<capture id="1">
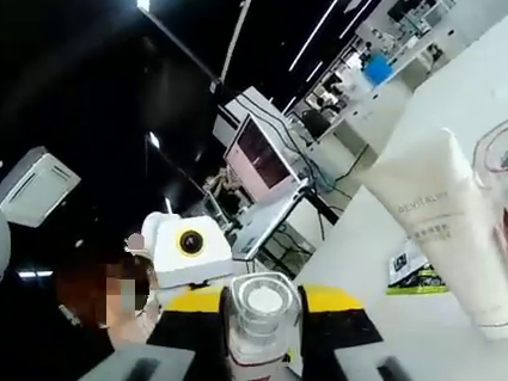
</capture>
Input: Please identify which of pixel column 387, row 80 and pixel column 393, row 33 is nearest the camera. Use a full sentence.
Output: The nearer to the camera, of pixel column 387, row 80 and pixel column 393, row 33, is pixel column 387, row 80.
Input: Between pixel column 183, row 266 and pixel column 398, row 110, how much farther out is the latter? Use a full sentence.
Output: The difference in camera distance, pixel column 398, row 110 minus pixel column 183, row 266, is 204 centimeters.
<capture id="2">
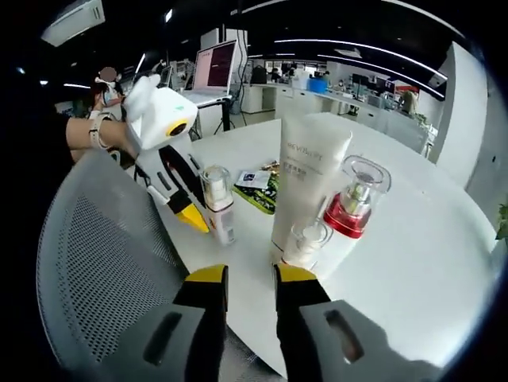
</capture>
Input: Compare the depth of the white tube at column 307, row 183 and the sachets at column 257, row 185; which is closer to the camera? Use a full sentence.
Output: The nearer to the camera, of the white tube at column 307, row 183 and the sachets at column 257, row 185, is the white tube.
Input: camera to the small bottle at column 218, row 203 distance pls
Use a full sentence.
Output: The camera is separated from the small bottle at column 218, row 203 by 17 centimeters.
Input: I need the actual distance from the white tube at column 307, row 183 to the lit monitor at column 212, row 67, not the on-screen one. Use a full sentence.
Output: The distance of the white tube at column 307, row 183 from the lit monitor at column 212, row 67 is about 69 centimeters.
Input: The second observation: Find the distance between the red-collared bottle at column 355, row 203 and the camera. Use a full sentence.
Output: The z-distance from the camera to the red-collared bottle at column 355, row 203 is 10 centimeters.
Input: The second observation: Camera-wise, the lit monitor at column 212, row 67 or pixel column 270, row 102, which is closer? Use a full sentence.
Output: Depth-wise, of the lit monitor at column 212, row 67 and pixel column 270, row 102, the nearer is the lit monitor at column 212, row 67.
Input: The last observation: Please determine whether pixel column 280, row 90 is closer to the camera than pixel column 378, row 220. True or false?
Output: False
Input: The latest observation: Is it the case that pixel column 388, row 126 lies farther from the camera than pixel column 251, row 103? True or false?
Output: False
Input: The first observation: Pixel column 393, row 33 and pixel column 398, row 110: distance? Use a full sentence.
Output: Between pixel column 393, row 33 and pixel column 398, row 110, the distance is 295 centimeters.
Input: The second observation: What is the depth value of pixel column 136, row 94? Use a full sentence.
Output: The estimated depth of pixel column 136, row 94 from the camera is 11 centimeters.
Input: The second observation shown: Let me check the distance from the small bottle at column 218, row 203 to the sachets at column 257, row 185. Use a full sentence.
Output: A string stretched from the small bottle at column 218, row 203 to the sachets at column 257, row 185 would measure 18 centimeters.
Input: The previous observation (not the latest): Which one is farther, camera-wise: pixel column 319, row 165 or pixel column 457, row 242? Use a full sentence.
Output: Given pixel column 319, row 165 and pixel column 457, row 242, the farther one from the lens is pixel column 319, row 165.
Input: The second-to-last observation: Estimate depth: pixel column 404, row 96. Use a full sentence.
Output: Relative to the camera, pixel column 404, row 96 sits at a depth of 222 centimeters.
